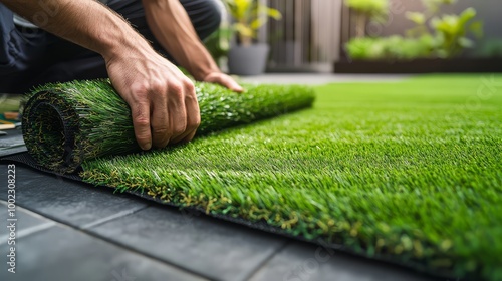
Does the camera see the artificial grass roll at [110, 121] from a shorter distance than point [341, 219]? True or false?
false
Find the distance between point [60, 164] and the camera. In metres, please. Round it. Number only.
0.86
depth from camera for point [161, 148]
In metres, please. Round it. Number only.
0.96
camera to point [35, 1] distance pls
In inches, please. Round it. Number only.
32
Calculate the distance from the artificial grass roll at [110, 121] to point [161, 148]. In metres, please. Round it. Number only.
0.13
